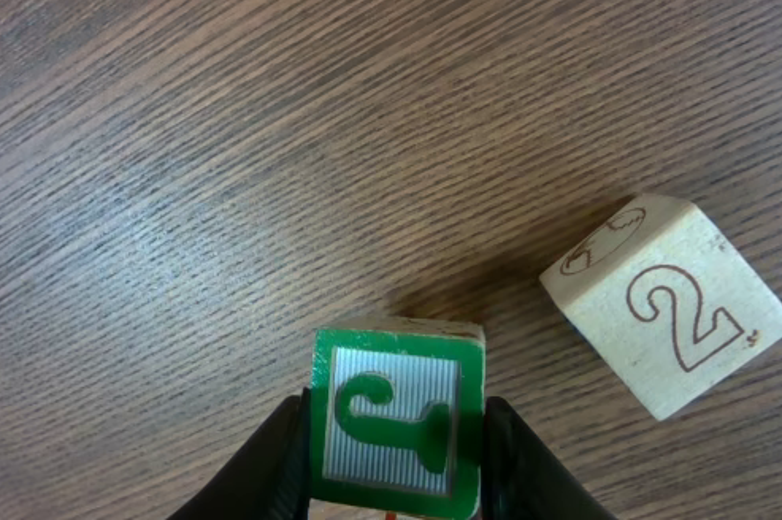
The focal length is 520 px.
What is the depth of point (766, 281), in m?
0.117
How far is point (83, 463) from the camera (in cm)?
15.0
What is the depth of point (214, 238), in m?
0.135
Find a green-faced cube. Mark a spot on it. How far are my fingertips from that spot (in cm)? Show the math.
Where the fingertips would meet: at (395, 422), depth ≈ 9.5 cm
Green-faced cube: at (398, 367), depth ≈ 8.4 cm
Ahead = object depth - fingertip depth = 8.4 - 9.5 = -1.1 cm
Right of the fingertips ≈ 0.1 cm
Down from the fingertips ≈ -1.3 cm
Total distance = sqrt(ahead^2 + right^2 + down^2) = sqrt((-1.1)^2 + 0.1^2 + (-1.3)^2) = 1.7 cm
